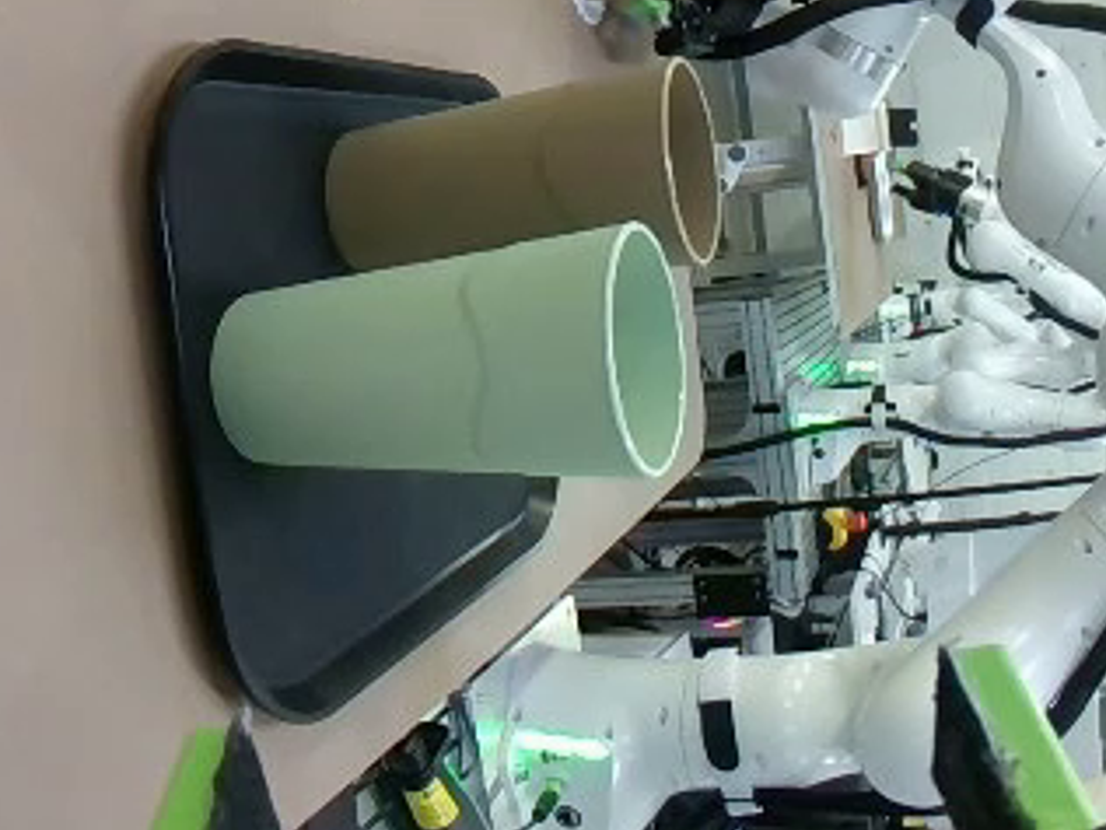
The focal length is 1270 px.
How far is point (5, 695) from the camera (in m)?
0.322
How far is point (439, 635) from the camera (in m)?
0.616
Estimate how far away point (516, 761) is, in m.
0.946
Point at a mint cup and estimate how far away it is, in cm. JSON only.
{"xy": [530, 358], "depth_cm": 38.6}
